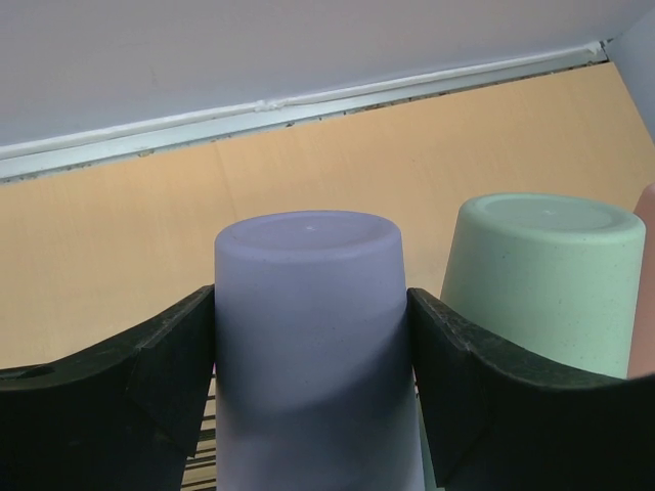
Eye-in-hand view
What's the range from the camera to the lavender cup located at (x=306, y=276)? Looks like 11 centimeters.
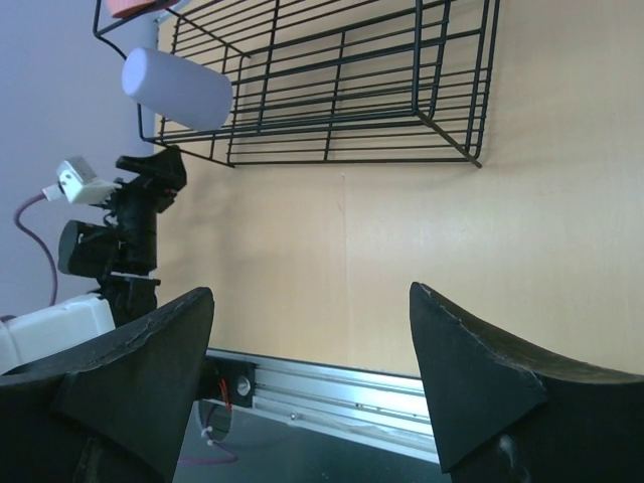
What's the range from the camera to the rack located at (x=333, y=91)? Looks like 56 centimeters.
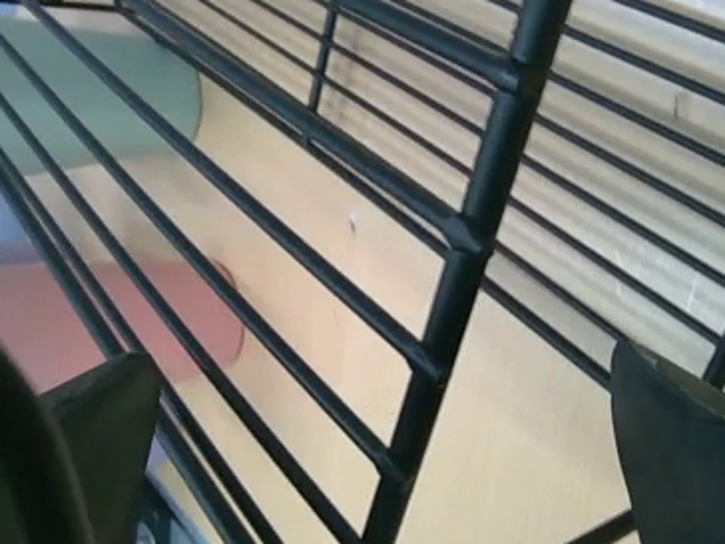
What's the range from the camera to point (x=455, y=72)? Looks like 27 centimeters.
